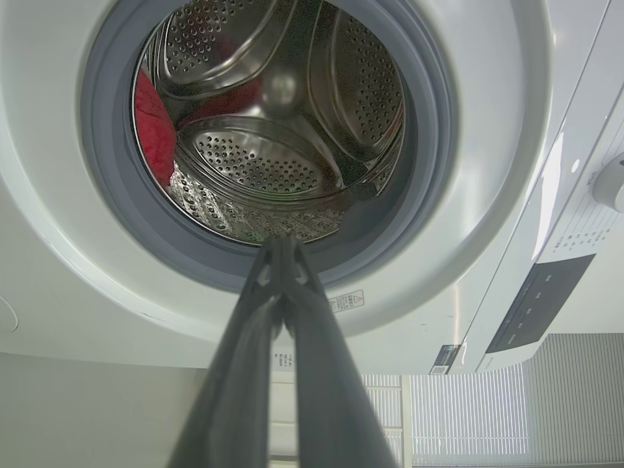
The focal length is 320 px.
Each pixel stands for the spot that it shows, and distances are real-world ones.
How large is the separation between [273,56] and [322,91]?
11.2cm

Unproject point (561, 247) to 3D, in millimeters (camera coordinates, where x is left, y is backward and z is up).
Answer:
(-264, -357, -15)

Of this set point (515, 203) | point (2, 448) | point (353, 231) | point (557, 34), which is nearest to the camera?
point (557, 34)

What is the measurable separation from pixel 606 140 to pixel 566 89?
70 millimetres

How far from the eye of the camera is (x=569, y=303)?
1.408 feet

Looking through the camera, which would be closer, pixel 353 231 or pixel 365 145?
pixel 353 231

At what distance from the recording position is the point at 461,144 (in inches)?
11.85

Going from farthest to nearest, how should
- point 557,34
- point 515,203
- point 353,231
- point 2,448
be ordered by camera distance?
point 2,448 > point 353,231 > point 515,203 > point 557,34

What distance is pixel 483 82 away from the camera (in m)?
0.271

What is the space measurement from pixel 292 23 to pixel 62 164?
44.6 cm

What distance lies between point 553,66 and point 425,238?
18.3 centimetres

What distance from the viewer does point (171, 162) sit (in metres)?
0.511

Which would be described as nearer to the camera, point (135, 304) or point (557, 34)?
point (557, 34)

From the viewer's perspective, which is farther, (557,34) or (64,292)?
(64,292)

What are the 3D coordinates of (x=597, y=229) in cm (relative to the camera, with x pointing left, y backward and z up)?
(-29.9, -35.2, 0.5)

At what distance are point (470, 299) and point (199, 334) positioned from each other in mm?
337

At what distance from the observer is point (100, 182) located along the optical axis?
0.312 metres

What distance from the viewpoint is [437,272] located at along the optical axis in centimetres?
37.6

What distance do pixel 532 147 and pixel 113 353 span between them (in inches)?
21.95

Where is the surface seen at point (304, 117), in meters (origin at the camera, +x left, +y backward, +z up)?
(0.017, -0.654, 0.239)

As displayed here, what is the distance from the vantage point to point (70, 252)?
1.146 feet

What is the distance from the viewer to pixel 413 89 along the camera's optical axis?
26.9 centimetres

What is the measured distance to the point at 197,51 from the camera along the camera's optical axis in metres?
0.581
